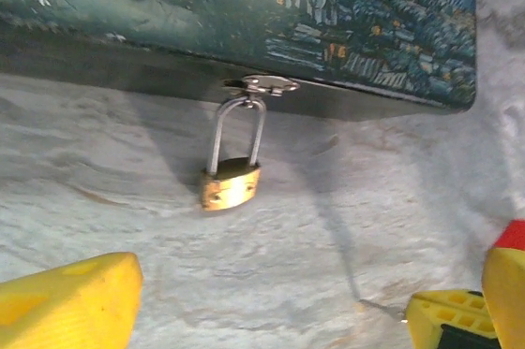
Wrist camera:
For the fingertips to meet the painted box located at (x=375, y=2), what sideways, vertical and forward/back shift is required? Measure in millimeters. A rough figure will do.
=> 28mm right, 55mm up and 99mm forward
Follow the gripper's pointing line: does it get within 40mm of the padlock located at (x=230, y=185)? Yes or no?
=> No
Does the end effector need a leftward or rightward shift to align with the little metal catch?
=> Left
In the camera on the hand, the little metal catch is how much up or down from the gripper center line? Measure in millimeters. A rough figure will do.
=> 29mm up
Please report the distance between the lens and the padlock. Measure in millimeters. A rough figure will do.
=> 183mm
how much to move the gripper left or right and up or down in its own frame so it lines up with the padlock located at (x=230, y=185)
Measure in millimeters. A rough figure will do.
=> 39mm left and 31mm down
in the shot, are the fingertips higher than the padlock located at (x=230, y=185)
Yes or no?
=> No
